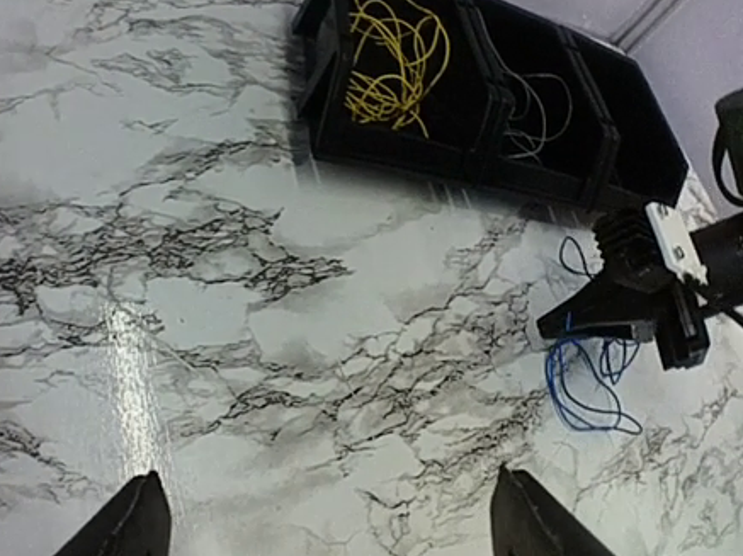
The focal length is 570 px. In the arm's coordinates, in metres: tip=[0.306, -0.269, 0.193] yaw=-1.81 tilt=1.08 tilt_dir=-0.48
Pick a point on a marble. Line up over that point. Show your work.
Marble: at (70, 267)
Spot straight below the gripper: (171, 526)
Error right in the image ≈ -0.067 m
Error up in the image ≈ 0.125 m
Image right, in the arm's axes = (cos(yaw), sin(yaw)) = (cos(-1.81), sin(-1.81)) = (-0.237, -0.972)
Image up, in the arm's axes = (-sin(yaw), cos(yaw)) = (0.972, -0.237)
Move = error right × image right + error up × image up = -0.067 × (-0.237, -0.972) + 0.125 × (0.972, -0.237) = (0.137, 0.035) m
New position = tip + move = (0.306, -0.269) + (0.137, 0.035) = (0.443, -0.234) m
Length of the move = √(0.137² + 0.035²) = 0.141 m
Lined up to begin with (within 0.02 m)? 0.141 ≥ 0.02, so no
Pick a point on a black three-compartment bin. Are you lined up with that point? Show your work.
Black three-compartment bin: at (577, 97)
Spot straight below the gripper: (171, 526)
Error right in the image ≈ 0.281 m
Error up in the image ≈ 0.320 m
Image right, in the arm's axes = (cos(yaw), sin(yaw)) = (cos(-1.81), sin(-1.81)) = (-0.237, -0.972)
Image up, in the arm's axes = (-sin(yaw), cos(yaw)) = (0.972, -0.237)
Move = error right × image right + error up × image up = 0.281 × (-0.237, -0.972) + 0.320 × (0.972, -0.237) = (0.244, -0.349) m
New position = tip + move = (0.306, -0.269) + (0.244, -0.349) = (0.550, -0.618) m
Length of the move = √(0.244² + (-0.349)²) = 0.426 m
Lined up (within 0.02 m)? 0.426 ≥ 0.02, so no
